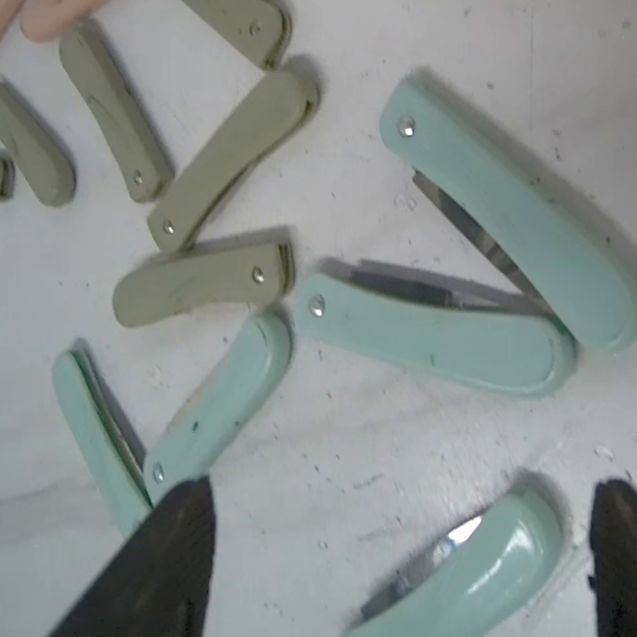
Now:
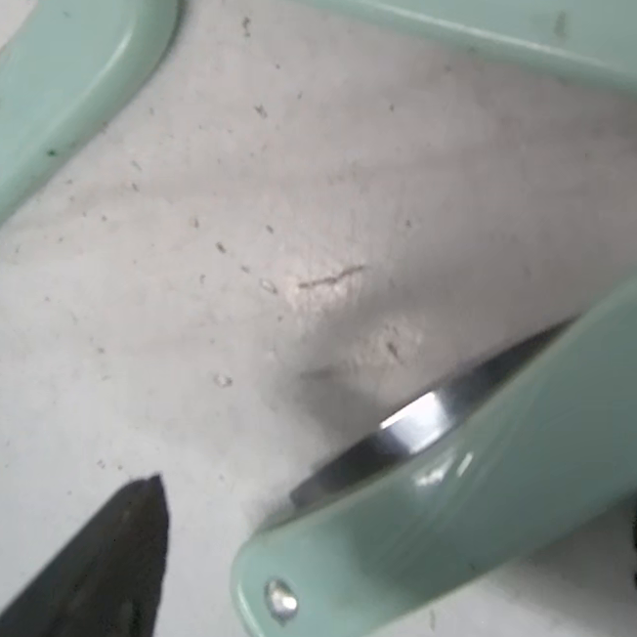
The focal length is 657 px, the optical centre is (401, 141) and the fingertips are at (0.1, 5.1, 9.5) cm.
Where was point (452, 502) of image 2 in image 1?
[439, 613]
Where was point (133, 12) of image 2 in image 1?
[270, 351]
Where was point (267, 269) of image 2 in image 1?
[338, 479]
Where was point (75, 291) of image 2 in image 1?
[249, 498]
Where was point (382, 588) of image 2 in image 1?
out of view
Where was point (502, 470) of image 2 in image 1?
[450, 586]
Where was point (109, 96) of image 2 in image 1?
[262, 392]
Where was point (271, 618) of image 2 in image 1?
out of view
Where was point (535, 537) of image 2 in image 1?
[478, 632]
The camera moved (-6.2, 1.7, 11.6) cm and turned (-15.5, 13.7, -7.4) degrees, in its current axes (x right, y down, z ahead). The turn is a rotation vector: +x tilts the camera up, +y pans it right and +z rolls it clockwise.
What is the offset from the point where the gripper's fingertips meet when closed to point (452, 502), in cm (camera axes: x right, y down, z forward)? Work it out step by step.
Same point in image 1: (439, 613)
Lens distortion: small
Corrected for the turn = (439, 613) rotated by (15.5, -13.7, 7.4) degrees = (242, 381)
Shift in x = 242 - 452 = -210 px
Pixels from centre = 242 - 401 = -159 px
Depth = (focal length * move right - pixels from centre * move ahead) / shift = (657 * (-6.2) - (-159) * 11.6) / (-210) = (-4073.4 - (-1844.4)) / (-210) = -2229 / (-210) = 10.6 cm
Right of the camera ~ 0.8 cm
Down from the camera ~ 5.4 cm
From the fingertips = (right, down, depth) - fingertips = (0.8, 5.4, 10.6) - (0.1, 5.1, 9.5) = (0.7, 0.3, 1.1) cm
Would closing now pinch that exact spot? maybe
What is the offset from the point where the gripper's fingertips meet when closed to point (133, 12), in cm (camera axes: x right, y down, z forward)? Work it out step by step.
Same point in image 1: (270, 351)
Lens distortion: small, but non-square pixels can throw off triangulation
Depth by eye ~ 10.6 cm
Right of the camera ~ -4.3 cm
Down from the camera ~ -1.9 cm
From the fingertips = (right, down, depth) - fingertips = (-4.3, -1.9, 10.6) - (0.1, 5.1, 9.5) = (-4.4, -7.0, 1.1) cm
Would closing now pinch that exact spot? no
